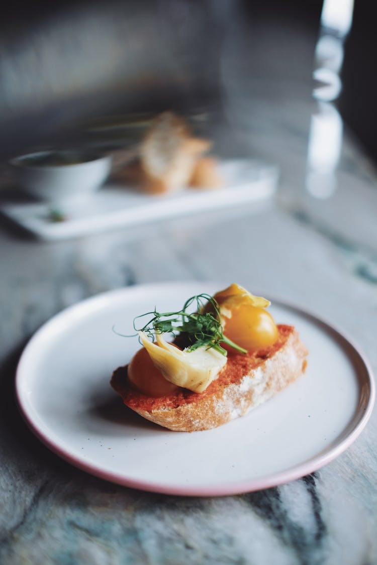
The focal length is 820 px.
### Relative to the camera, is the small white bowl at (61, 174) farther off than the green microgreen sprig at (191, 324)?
yes

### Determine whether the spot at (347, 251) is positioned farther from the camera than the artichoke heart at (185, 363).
yes

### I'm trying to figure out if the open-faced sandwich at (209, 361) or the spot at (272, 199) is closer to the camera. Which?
the open-faced sandwich at (209, 361)

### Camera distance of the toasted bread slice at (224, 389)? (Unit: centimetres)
44.8 cm

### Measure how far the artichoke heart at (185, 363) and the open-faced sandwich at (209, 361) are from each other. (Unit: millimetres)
17 mm

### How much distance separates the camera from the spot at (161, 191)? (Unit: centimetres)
78.1 cm

